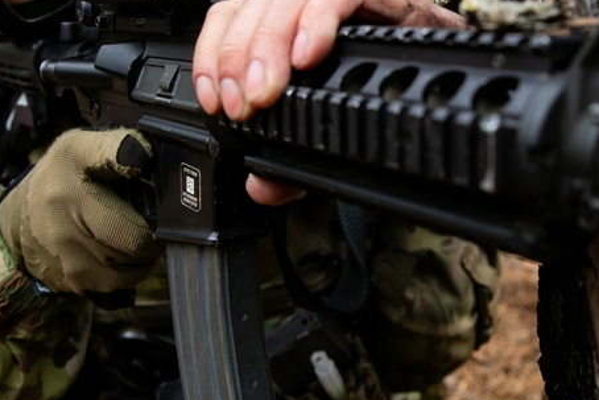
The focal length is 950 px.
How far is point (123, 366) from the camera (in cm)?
83.9
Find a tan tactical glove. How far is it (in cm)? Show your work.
Position in the image: (82, 214)
Opposite edges: (71, 292), (94, 131)
Span in the image = √((94 − 71)² + (292 − 131)²) = 163 px
Actual span ≈ 10.9 cm
Depth = focal length × actual span ÷ span in the image = 950 × 10.9 ÷ 163 = 63.5 cm
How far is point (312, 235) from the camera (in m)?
0.816
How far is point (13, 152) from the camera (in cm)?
82.7
